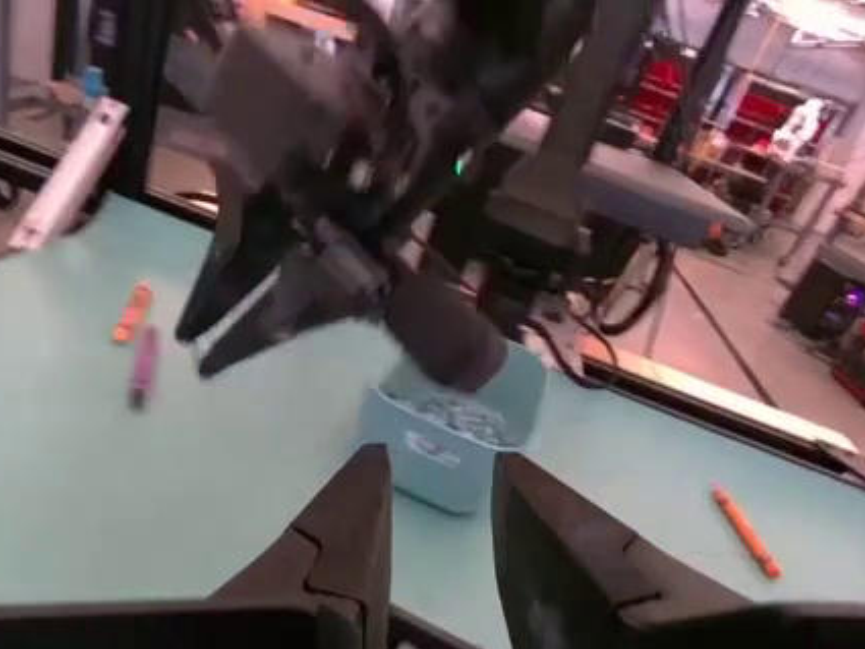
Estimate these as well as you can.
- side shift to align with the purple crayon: Left by 16.8 cm.
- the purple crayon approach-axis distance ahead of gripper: 30.4 cm.
